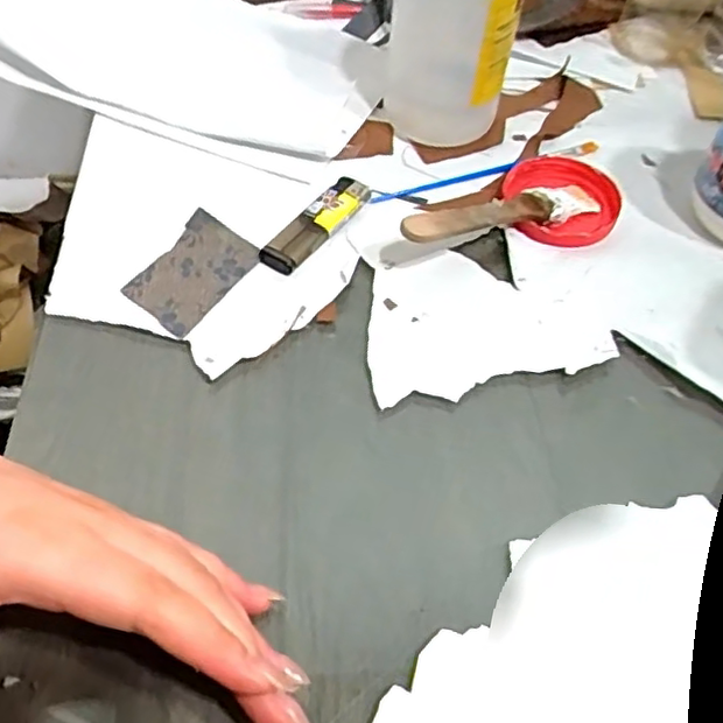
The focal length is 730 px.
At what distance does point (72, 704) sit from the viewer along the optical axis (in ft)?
0.882

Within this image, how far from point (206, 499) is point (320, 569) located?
0.199ft

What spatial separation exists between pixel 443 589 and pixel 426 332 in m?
0.137

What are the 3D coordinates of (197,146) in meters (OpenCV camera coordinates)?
(-0.105, -0.137, 0.467)

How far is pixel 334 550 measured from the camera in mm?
309

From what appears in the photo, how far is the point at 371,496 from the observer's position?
0.327 m

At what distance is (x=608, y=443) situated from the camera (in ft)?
1.149

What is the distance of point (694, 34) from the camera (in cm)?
55.7

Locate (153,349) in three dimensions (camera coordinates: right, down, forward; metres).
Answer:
(-0.106, -0.006, 0.372)

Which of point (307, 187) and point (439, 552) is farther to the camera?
point (307, 187)

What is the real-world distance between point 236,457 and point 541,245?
215mm

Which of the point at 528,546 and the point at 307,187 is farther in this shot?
the point at 307,187

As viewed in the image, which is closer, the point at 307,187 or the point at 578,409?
the point at 578,409

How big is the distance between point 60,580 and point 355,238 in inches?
10.12

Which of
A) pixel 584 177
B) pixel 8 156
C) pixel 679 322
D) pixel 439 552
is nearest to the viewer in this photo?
pixel 439 552

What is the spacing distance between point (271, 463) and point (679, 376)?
209 mm

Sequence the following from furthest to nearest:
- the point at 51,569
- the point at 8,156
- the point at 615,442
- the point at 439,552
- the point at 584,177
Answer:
the point at 8,156 → the point at 584,177 → the point at 615,442 → the point at 439,552 → the point at 51,569

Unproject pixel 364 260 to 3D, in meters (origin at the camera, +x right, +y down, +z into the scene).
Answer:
(0.002, -0.057, 0.411)

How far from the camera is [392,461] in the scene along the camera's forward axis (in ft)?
1.109

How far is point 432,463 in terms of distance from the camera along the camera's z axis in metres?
0.338

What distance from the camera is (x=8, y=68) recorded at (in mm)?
491

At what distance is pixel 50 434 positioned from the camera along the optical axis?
33.6cm

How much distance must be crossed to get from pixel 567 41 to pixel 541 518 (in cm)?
40.1
